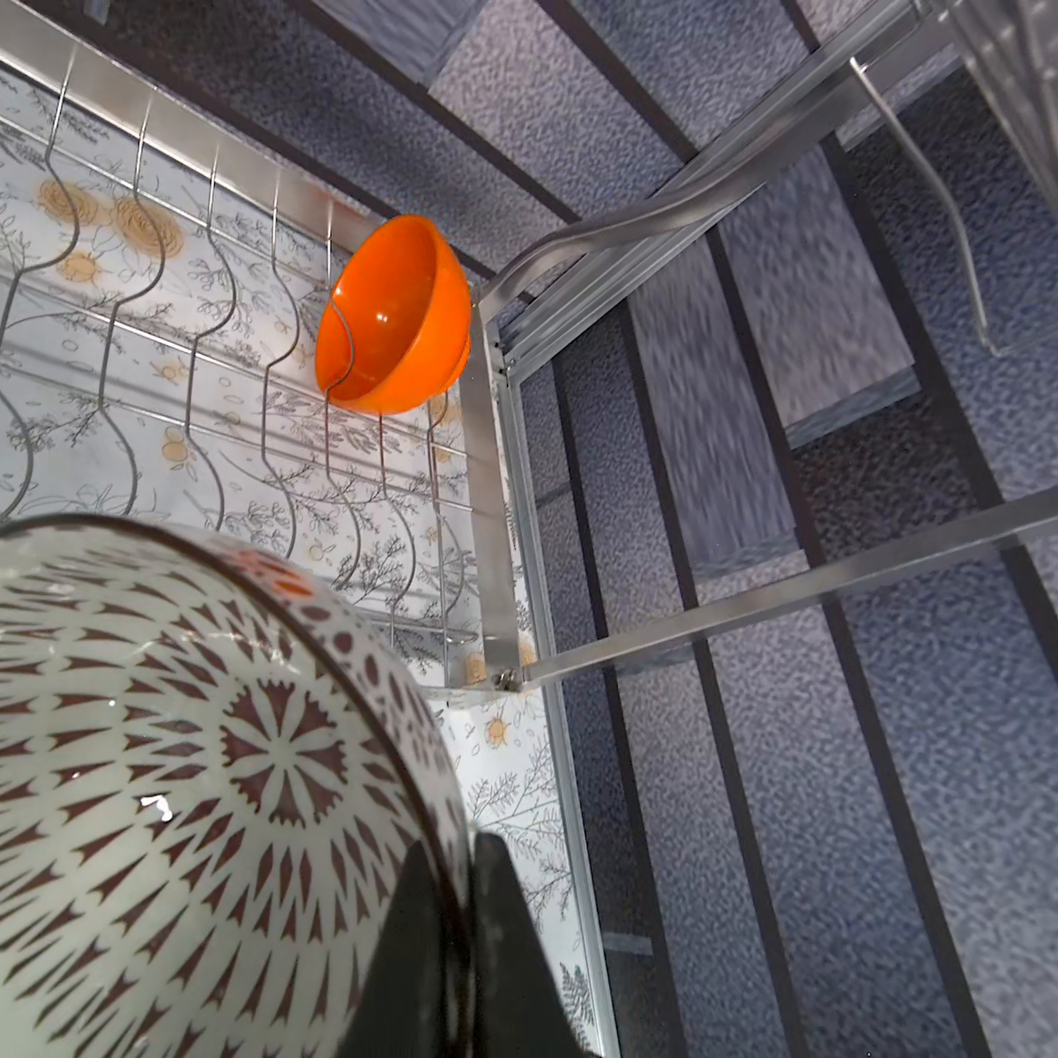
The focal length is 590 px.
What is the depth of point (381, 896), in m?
0.115
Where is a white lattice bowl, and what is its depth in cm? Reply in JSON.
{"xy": [162, 755], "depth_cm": 13.3}
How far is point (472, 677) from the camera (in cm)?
41.1
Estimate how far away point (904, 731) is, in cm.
34.4
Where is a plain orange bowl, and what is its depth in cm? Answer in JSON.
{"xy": [403, 292], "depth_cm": 37.7}
